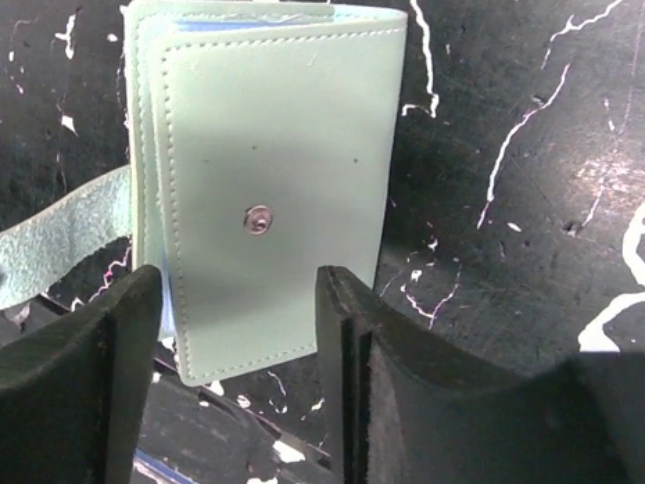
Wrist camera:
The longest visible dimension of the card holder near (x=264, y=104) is 10.7 centimetres.
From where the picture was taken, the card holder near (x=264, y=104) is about 13.4 centimetres away.
